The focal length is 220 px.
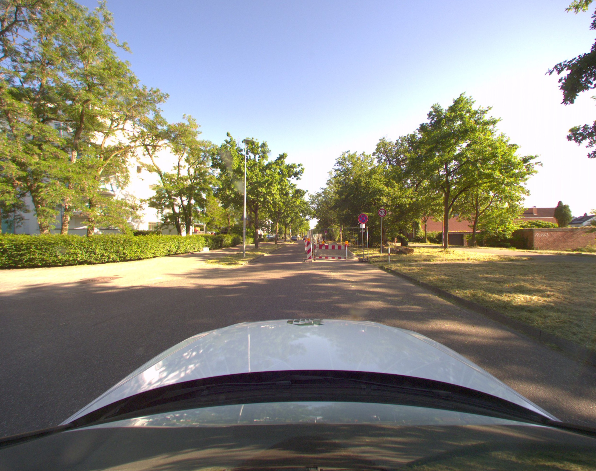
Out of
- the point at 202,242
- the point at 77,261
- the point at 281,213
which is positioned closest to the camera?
the point at 77,261

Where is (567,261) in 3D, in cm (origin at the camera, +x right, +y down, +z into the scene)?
(1366, 137, 1149)

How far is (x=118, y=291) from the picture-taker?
22.4 feet

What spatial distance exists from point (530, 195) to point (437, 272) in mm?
20677

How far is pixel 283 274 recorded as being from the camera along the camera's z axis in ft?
29.8

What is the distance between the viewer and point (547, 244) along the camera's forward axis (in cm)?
2192

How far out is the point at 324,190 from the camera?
1605 inches

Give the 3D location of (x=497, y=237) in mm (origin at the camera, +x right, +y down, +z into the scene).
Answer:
(23055, 353, 26335)

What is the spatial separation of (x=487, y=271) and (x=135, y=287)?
12.2 m

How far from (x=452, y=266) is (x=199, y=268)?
11.9 m

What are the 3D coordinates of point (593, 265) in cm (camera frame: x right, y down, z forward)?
(1234, 130, 946)

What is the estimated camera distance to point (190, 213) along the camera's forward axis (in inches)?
991

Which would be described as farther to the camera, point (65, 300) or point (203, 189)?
point (203, 189)

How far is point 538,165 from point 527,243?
8.34 m

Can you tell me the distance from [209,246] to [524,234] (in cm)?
3256

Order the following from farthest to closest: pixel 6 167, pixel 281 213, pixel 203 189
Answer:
1. pixel 281 213
2. pixel 203 189
3. pixel 6 167

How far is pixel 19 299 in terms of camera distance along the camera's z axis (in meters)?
6.18

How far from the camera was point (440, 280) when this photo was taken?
672 cm

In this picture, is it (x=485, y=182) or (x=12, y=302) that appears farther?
(x=485, y=182)

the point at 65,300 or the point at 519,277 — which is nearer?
the point at 65,300

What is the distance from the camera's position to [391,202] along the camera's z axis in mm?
19731

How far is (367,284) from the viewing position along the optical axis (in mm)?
7084

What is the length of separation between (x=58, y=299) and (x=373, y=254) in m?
14.7
